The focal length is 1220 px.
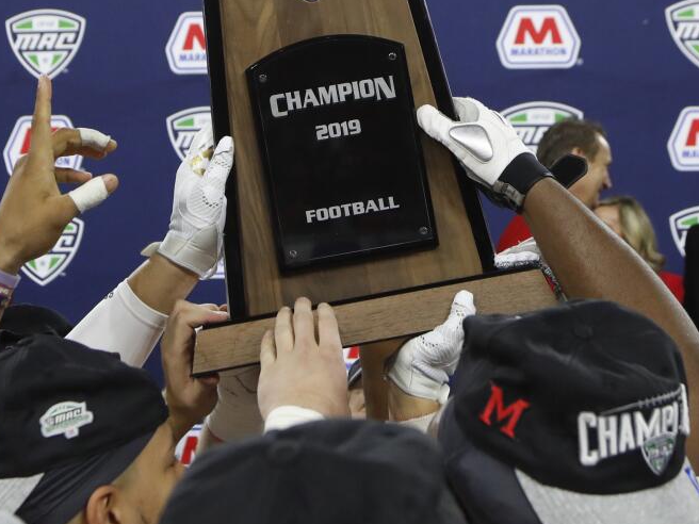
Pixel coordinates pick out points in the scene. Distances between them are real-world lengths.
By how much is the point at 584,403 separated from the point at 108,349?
3.24ft

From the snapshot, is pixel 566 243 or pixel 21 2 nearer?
pixel 566 243

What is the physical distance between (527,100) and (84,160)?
5.72 feet

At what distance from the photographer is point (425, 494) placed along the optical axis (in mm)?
790

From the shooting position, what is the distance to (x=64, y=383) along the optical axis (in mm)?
1323

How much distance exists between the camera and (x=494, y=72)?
4593mm

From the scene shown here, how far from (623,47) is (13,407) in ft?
12.2

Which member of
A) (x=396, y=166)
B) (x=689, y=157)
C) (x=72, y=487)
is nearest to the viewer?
(x=72, y=487)

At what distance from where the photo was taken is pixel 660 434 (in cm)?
106

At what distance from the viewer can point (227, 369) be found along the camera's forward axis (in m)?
1.71

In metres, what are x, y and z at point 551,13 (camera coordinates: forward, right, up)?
(4.62, 0.77, 0.94)

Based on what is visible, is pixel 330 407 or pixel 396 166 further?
pixel 396 166

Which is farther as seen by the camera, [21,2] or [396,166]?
[21,2]

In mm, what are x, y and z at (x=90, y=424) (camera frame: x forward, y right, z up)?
(1335, -285, -178)

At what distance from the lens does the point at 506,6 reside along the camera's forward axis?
4.62m

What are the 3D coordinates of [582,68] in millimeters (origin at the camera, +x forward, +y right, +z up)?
(4592, 878, 729)

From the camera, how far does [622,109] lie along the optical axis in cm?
459

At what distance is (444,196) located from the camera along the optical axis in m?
1.90

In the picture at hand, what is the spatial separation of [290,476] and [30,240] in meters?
0.96

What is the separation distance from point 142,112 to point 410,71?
288 centimetres

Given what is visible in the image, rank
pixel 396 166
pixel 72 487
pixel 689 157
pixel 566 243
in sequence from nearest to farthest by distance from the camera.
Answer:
1. pixel 72 487
2. pixel 566 243
3. pixel 396 166
4. pixel 689 157

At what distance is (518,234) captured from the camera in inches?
134

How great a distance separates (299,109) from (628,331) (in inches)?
35.2
